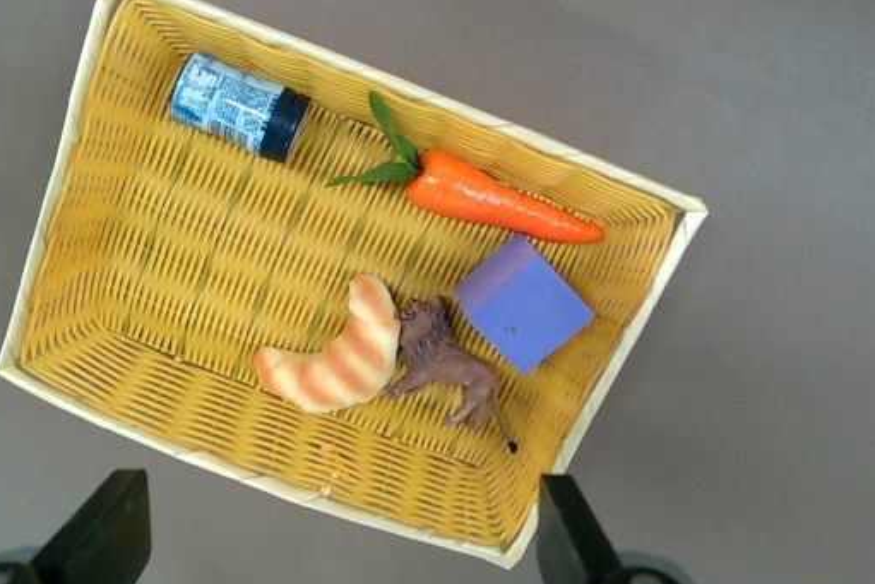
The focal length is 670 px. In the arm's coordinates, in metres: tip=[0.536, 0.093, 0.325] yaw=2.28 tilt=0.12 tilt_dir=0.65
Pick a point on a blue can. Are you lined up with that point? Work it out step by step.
Blue can: at (255, 112)
Where the gripper would land: (378, 226)
Offset right in the image ~ -0.072 m
Offset up in the image ~ 0.083 m
Image right, in the arm's axes = (cos(yaw), sin(yaw)) = (cos(2.28), sin(2.28)) = (-0.651, 0.759)
Image up, in the arm's axes = (-sin(yaw), cos(yaw)) = (-0.759, -0.651)
Move = offset right * image right + offset up * image up = -0.072 * (-0.651, 0.759) + 0.083 * (-0.759, -0.651) = (-0.016, -0.109) m
Goal = tip + move = (0.536, 0.093) + (-0.016, -0.109) = (0.520, -0.016) m
Length of the move = sqrt((-0.016)**2 + (-0.109)**2) = 0.110 m
Lined up (within 0.02 m)? 0.110 >= 0.02, so no
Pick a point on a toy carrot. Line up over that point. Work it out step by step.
Toy carrot: at (449, 185)
Where the gripper would land: (378, 226)
Offset right in the image ~ 0.049 m
Offset up in the image ~ 0.033 m
Image right, in the arm's axes = (cos(yaw), sin(yaw)) = (cos(2.28), sin(2.28)) = (-0.651, 0.759)
Image up, in the arm's axes = (-sin(yaw), cos(yaw)) = (-0.759, -0.651)
Move = offset right * image right + offset up * image up = 0.049 * (-0.651, 0.759) + 0.033 * (-0.759, -0.651) = (-0.057, 0.016) m
Goal = tip + move = (0.536, 0.093) + (-0.057, 0.016) = (0.479, 0.109) m
Length of the move = sqrt((-0.057)**2 + 0.016**2) = 0.059 m
Lined up before moving (within 0.02 m)? 0.059 >= 0.02, so no
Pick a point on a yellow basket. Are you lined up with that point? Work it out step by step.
Yellow basket: at (187, 252)
Where the gripper would land: (378, 226)
Offset right in the image ~ -0.139 m
Offset up in the image ~ -0.018 m
Image right, in the arm's axes = (cos(yaw), sin(yaw)) = (cos(2.28), sin(2.28)) = (-0.651, 0.759)
Image up, in the arm's axes = (-sin(yaw), cos(yaw)) = (-0.759, -0.651)
Move = offset right * image right + offset up * image up = -0.139 * (-0.651, 0.759) + (-0.018) * (-0.759, -0.651) = (0.104, -0.094) m
Goal = tip + move = (0.536, 0.093) + (0.104, -0.094) = (0.640, -0.001) m
Length of the move = sqrt(0.104**2 + (-0.094)**2) = 0.140 m
Lined up (within 0.02 m)? 0.140 >= 0.02, so no
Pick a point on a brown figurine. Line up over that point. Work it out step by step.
Brown figurine: at (434, 357)
Where the gripper would land: (378, 226)
Offset right in the image ~ 0.039 m
Offset up in the image ~ -0.090 m
Image right, in the arm's axes = (cos(yaw), sin(yaw)) = (cos(2.28), sin(2.28)) = (-0.651, 0.759)
Image up, in the arm's axes = (-sin(yaw), cos(yaw)) = (-0.759, -0.651)
Move = offset right * image right + offset up * image up = 0.039 * (-0.651, 0.759) + (-0.090) * (-0.759, -0.651) = (0.043, 0.088) m
Goal = tip + move = (0.536, 0.093) + (0.043, 0.088) = (0.579, 0.181) m
Length of the move = sqrt(0.043**2 + 0.088**2) = 0.098 m
Lined up before moving (within 0.02 m)? 0.098 >= 0.02, so no
